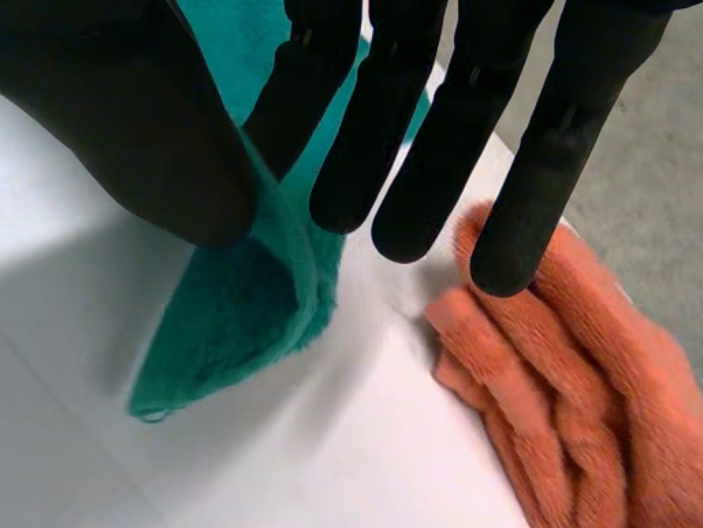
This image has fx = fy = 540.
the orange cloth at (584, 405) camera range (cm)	22.8
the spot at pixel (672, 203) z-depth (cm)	56.9
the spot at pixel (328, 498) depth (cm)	18.6
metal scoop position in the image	No metal scoop visible
